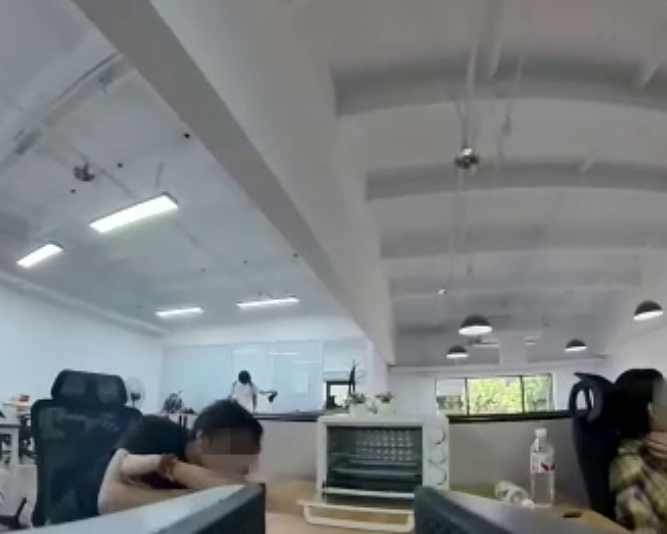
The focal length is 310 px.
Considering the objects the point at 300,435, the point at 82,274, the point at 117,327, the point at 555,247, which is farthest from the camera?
the point at 117,327

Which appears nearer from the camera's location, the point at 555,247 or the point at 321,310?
the point at 555,247

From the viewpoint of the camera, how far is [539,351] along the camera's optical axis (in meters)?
5.534

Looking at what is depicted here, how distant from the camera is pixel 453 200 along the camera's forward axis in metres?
3.862

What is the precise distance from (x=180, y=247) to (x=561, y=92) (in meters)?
5.155

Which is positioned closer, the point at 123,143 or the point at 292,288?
the point at 123,143

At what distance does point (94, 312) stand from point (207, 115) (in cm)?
597.7

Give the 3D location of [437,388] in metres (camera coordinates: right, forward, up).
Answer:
(2.125, 5.660, -2.389)

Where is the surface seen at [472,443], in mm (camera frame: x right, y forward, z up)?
(519, 941, -629)

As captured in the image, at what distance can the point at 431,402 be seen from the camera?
5.559 metres

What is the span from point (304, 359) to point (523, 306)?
4.519 meters

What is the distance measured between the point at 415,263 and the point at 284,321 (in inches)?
111.54

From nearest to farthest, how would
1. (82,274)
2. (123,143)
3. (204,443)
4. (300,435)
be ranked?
(204,443), (300,435), (123,143), (82,274)

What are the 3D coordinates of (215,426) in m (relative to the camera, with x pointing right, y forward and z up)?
(-0.375, 0.828, -0.479)

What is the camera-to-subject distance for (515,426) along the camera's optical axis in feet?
3.033

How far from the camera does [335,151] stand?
275.5 cm

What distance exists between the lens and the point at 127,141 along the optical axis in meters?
2.887

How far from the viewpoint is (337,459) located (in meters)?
0.874

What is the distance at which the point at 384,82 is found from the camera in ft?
8.428

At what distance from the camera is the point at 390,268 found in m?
5.150

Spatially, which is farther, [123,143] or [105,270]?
[105,270]

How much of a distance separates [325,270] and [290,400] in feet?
12.334

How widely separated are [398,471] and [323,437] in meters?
0.268
